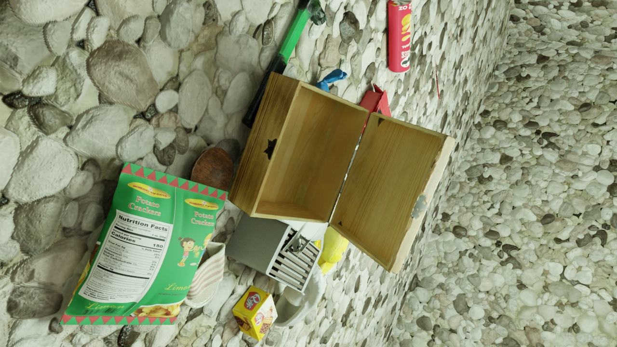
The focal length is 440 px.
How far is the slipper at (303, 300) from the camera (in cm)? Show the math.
Opposite edges: (273, 323), (325, 286)
Physical span across the view ≈ 17.3 cm
Span in the image = √((325 - 273)² + (323 - 286)²) = 64 px
Depth = focal length · physical span / span in the image = 440 · 17.3 / 64 = 118.9 cm
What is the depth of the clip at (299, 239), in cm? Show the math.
Opposite edges: (307, 222), (281, 251)
Physical span across the view ≈ 8.6 cm
Span in the image = √((307 - 281)² + (251 - 222)²) = 39 px
Depth = focal length · physical span / span in the image = 440 · 8.6 / 39 = 97.0 cm
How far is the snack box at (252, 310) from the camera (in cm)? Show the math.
Opposite edges: (269, 293), (241, 331)
Physical span across the view ≈ 11.7 cm
Span in the image = √((269 - 241)² + (331 - 293)²) = 47 px
Depth = focal length · physical span / span in the image = 440 · 11.7 / 47 = 109.5 cm
